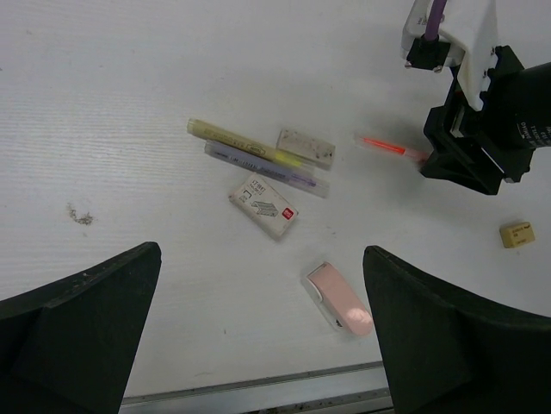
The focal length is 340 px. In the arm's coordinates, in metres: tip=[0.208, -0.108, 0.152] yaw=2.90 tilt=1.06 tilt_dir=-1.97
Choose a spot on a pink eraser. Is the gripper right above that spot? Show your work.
Pink eraser: at (340, 297)
Spot straight below the gripper: (218, 257)
Gap right in the image: about 0.097 m
Gap up in the image: about -0.033 m
Image right, in the arm's axes = (cos(yaw), sin(yaw)) = (cos(2.90), sin(2.90)) = (-0.971, 0.239)
Image up, in the arm's axes = (-sin(yaw), cos(yaw)) = (-0.239, -0.971)
Move = gap right * image right + gap up * image up = 0.097 * (-0.971, 0.239) + (-0.033) * (-0.239, -0.971) = (-0.086, 0.055) m
New position = tip + move = (0.208, -0.108) + (-0.086, 0.055) = (0.122, -0.053) m
Length of the move = sqrt((-0.086)^2 + 0.055^2) = 0.102 m
Lined up (within 0.02 m)? 0.102 >= 0.02, so no
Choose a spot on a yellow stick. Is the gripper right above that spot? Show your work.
Yellow stick: at (242, 142)
Spot straight below the gripper: (218, 257)
Gap right in the image: about 0.017 m
Gap up in the image: about 0.099 m
Image right, in the arm's axes = (cos(yaw), sin(yaw)) = (cos(2.90), sin(2.90)) = (-0.971, 0.239)
Image up, in the arm's axes = (-sin(yaw), cos(yaw)) = (-0.239, -0.971)
Move = gap right * image right + gap up * image up = 0.017 * (-0.971, 0.239) + 0.099 * (-0.239, -0.971) = (-0.040, -0.092) m
New position = tip + move = (0.208, -0.108) + (-0.040, -0.092) = (0.168, -0.200) m
Length of the move = sqrt((-0.040)^2 + (-0.092)^2) = 0.100 m
Lined up (within 0.02 m)? 0.100 >= 0.02, so no
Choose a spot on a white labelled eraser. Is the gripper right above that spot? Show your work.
White labelled eraser: at (265, 206)
Spot straight below the gripper: (218, 257)
Gap right in the image: about 0.037 m
Gap up in the image: about 0.043 m
Image right, in the arm's axes = (cos(yaw), sin(yaw)) = (cos(2.90), sin(2.90)) = (-0.971, 0.239)
Image up, in the arm's axes = (-sin(yaw), cos(yaw)) = (-0.239, -0.971)
Move = gap right * image right + gap up * image up = 0.037 * (-0.971, 0.239) + 0.043 * (-0.239, -0.971) = (-0.046, -0.033) m
New position = tip + move = (0.208, -0.108) + (-0.046, -0.033) = (0.162, -0.141) m
Length of the move = sqrt((-0.046)^2 + (-0.033)^2) = 0.057 m
Lined up (within 0.02 m)? 0.057 >= 0.02, so no
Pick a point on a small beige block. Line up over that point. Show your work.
Small beige block: at (306, 147)
Spot straight below the gripper: (218, 257)
Gap right in the image: about 0.075 m
Gap up in the image: about 0.100 m
Image right, in the arm's axes = (cos(yaw), sin(yaw)) = (cos(2.90), sin(2.90)) = (-0.971, 0.239)
Image up, in the arm's axes = (-sin(yaw), cos(yaw)) = (-0.239, -0.971)
Move = gap right * image right + gap up * image up = 0.075 * (-0.971, 0.239) + 0.100 * (-0.239, -0.971) = (-0.097, -0.079) m
New position = tip + move = (0.208, -0.108) + (-0.097, -0.079) = (0.111, -0.187) m
Length of the move = sqrt((-0.097)^2 + (-0.079)^2) = 0.125 m
Lined up before the move (within 0.02 m)? 0.125 >= 0.02, so no
